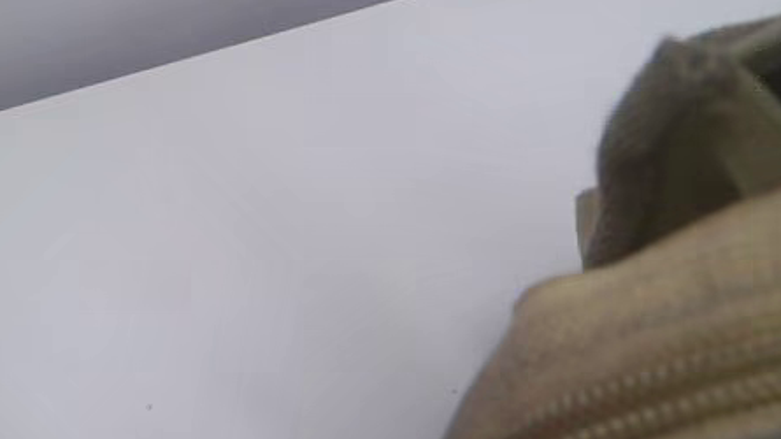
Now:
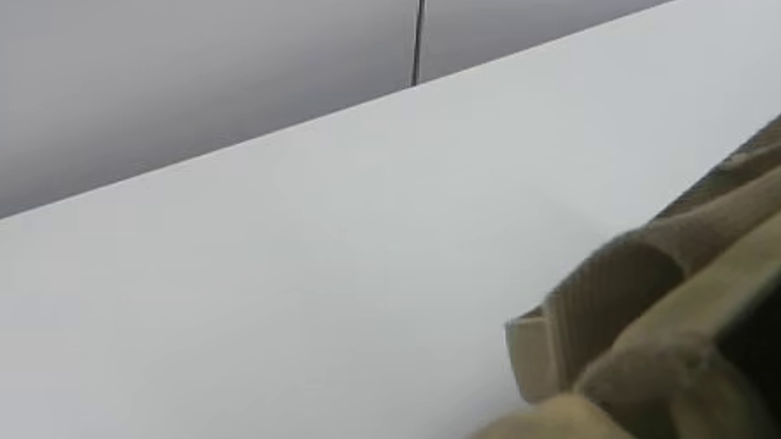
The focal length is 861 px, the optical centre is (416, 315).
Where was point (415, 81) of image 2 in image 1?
out of view
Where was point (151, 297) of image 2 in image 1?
[188, 180]
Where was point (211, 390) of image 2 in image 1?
[251, 277]
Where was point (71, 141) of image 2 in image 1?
[104, 13]
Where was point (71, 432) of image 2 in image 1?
[105, 313]
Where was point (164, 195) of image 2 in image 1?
[201, 75]
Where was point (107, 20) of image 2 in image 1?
out of view
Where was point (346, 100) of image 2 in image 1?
out of view
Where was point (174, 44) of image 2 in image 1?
out of view
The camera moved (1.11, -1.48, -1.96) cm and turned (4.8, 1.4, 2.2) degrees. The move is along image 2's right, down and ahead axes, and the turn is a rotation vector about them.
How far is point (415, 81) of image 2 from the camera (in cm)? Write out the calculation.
Match in image 1: out of view, so can't triangulate
Depth ~ 59.3 cm
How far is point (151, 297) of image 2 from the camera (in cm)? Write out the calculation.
Match in image 1: (188, 180)
Lens distortion: small
Without the rotation = (188, 180) rotated by (-4.8, -1.4, -2.2) degrees = (164, 262)
Disparity in y = 262 - 297 = -35 px
Pixels from centre = 262 - 315 = -53 px
Depth = (focal length * move down - pixels from centre * move ahead) / disparity = (861 * (-1.48) - (-53) * (-1.96)) / (-35) = (-1274.28 - 103.88) / (-35) = -1378.16 / (-35) = 39.4 cm
